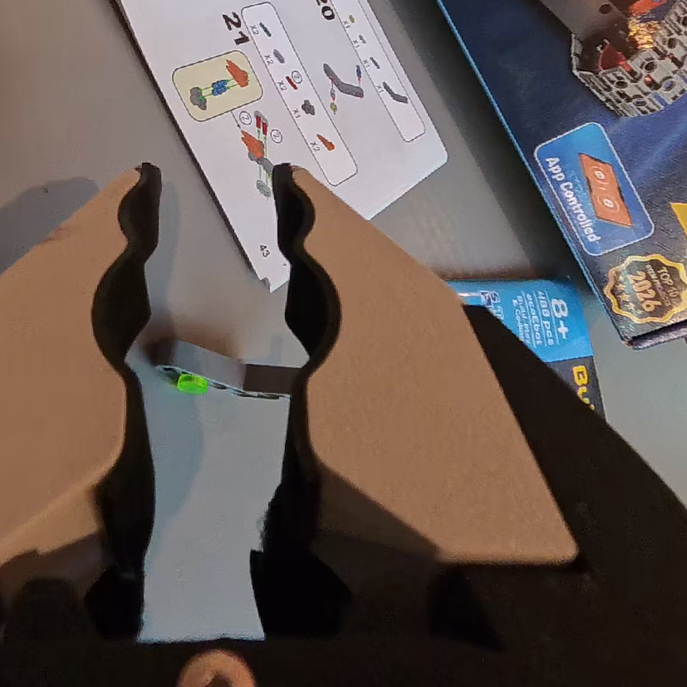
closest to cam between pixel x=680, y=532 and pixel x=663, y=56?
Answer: Pixel x=680, y=532 is nearer the lens.
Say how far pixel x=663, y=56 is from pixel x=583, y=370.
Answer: approx 13.5 cm
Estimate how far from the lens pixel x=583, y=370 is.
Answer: 32.6 cm.
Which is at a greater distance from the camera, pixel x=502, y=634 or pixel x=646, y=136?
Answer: That would be pixel x=646, y=136.
